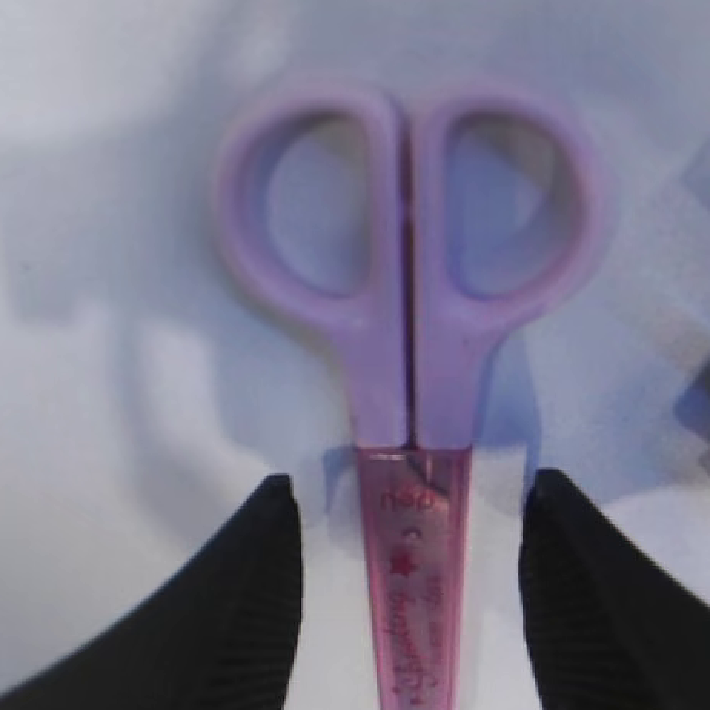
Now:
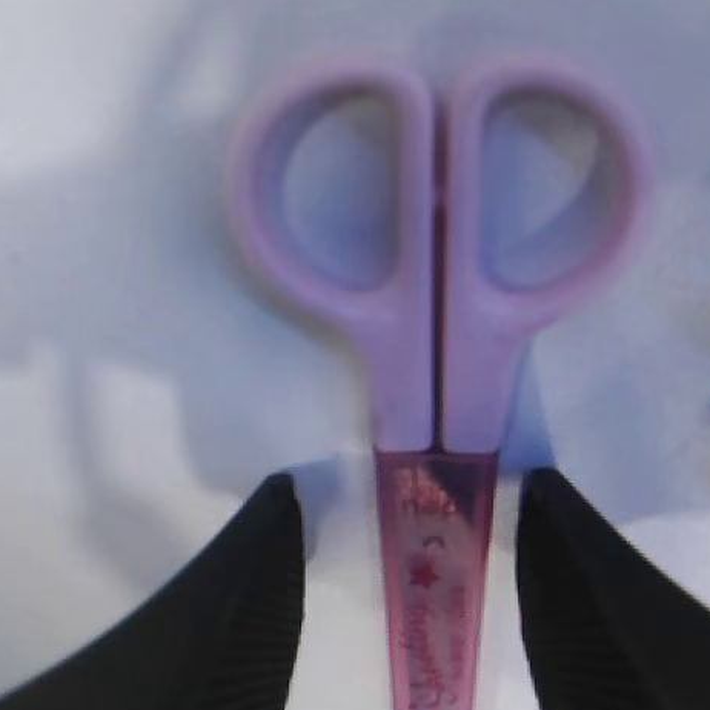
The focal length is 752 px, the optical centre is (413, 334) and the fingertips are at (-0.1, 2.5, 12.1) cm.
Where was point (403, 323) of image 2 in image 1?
[376, 329]
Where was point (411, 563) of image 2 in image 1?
[391, 553]
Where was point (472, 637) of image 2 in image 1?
[450, 624]
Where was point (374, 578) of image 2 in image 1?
[360, 568]
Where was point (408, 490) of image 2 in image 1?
[386, 485]
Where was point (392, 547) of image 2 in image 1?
[373, 539]
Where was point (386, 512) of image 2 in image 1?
[367, 506]
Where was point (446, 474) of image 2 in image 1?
[420, 469]
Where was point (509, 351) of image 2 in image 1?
[475, 355]
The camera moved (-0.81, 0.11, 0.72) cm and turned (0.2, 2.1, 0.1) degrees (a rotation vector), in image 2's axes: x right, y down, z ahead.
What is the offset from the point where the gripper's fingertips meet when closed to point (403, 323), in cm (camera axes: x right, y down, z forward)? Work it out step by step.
In image 1: (376, 329)
Lens distortion: small
Without the rotation = (376, 329) rotated by (-0.2, -2.1, -0.1) degrees = (348, 332)
Parallax in x = 348 - 403 = -55 px
Pixels from centre = 348 - 413 = -65 px
Depth = (focal length * move right - pixels from centre * move ahead) / parallax = (752 * (-0.81) - (-65) * 0.72) / (-55) = (-609.12 - (-46.8)) / (-55) = -562.32 / (-55) = 10.2 cm
Right of the camera = (x - centre x) * depth / focal length = (403 - 413) * 10.2 / 752 = -0.1 cm
Down from the camera = (y - centre y) * depth / focal length = (323 - 334) * 10.2 / 752 = -0.1 cm
From the fingertips = (right, down, depth) - fingertips = (-0.1, -0.1, 10.2) - (-0.1, 2.5, 12.1) = (0.0, -2.6, -1.9) cm
If I closed now, would that point be between the fingertips? no
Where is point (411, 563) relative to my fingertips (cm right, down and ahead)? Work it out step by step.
In image 1: (391, 553)
Lens distortion: small
Without the rotation = (391, 553) rotated by (-0.2, -2.1, -0.1) degrees = (364, 556)
Parallax in x = 364 - 411 = -47 px
Pixels from centre = 364 - 413 = -49 px
Depth = (focal length * move right - pixels from centre * move ahead) / parallax = (752 * (-0.81) - (-49) * 0.72) / (-47) = (-609.12 - (-35.28)) / (-47) = -573.84 / (-47) = 12.2 cm
Right of the camera = (x - centre x) * depth / focal length = (411 - 413) * 12.2 / 752 = 0.0 cm
Down from the camera = (y - centre y) * depth / focal length = (563 - 334) * 12.2 / 752 = 3.7 cm
From the fingertips = (right, down, depth) - fingertips = (0.0, 3.7, 12.2) - (-0.1, 2.5, 12.1) = (0.1, 1.2, 0.1) cm
If I closed now, would that point be between the fingertips? maybe
